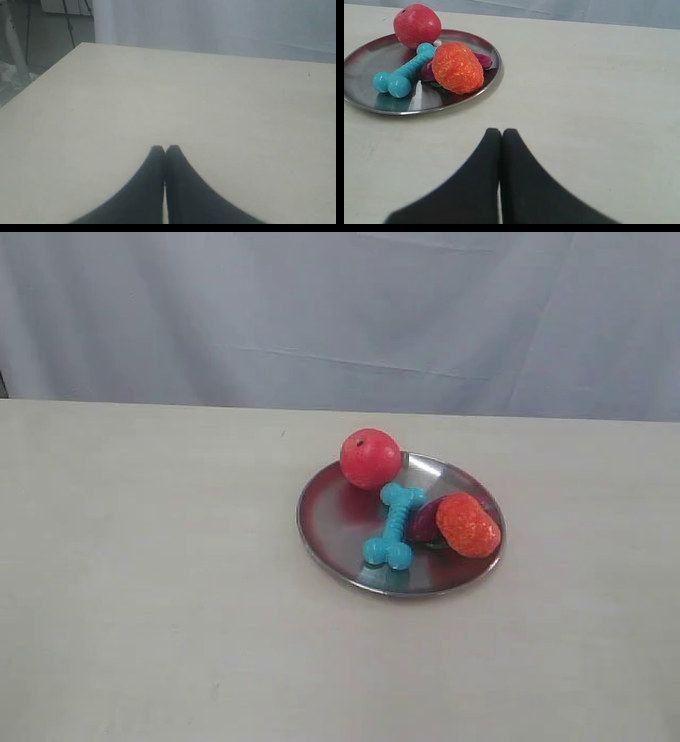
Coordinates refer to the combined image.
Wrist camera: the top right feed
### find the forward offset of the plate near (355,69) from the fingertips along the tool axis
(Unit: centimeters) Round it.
roughly 35 cm

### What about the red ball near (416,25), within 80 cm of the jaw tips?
yes

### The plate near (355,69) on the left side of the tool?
yes

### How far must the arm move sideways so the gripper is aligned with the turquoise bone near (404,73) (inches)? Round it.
5 in to the left

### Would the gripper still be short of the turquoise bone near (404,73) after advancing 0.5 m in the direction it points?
no

